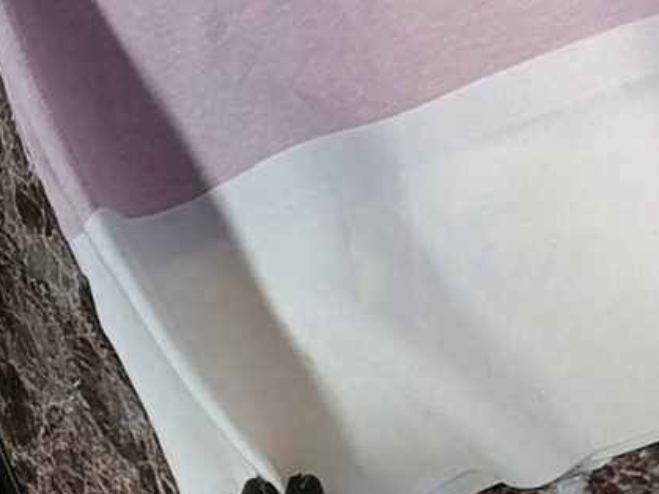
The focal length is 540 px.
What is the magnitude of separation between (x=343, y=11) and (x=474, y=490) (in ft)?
0.328

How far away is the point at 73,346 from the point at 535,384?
0.384 feet

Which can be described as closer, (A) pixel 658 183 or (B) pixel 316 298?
(A) pixel 658 183

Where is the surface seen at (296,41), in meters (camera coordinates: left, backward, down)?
(0.006, -0.102, -0.041)

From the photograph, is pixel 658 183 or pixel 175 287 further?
pixel 175 287

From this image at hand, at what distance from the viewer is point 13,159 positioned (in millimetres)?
137

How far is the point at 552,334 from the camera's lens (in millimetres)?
93

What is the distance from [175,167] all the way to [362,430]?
0.068m

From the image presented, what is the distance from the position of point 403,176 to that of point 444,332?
0.030 metres

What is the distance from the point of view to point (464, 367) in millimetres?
97

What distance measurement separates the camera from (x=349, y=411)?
0.351 ft

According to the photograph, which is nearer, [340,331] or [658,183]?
[658,183]

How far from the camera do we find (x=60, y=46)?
4.51 inches

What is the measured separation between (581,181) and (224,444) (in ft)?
0.305

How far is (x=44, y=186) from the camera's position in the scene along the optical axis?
0.437 feet

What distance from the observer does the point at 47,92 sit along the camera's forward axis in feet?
0.375

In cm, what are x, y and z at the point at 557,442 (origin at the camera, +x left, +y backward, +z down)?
(-4.5, -9.5, 3.8)

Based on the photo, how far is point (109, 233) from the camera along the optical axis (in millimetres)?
110

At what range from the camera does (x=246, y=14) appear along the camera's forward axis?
10.5 cm

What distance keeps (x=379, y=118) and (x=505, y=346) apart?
1.91 inches

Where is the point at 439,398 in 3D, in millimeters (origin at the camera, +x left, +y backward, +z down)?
(-21, -99, 29)
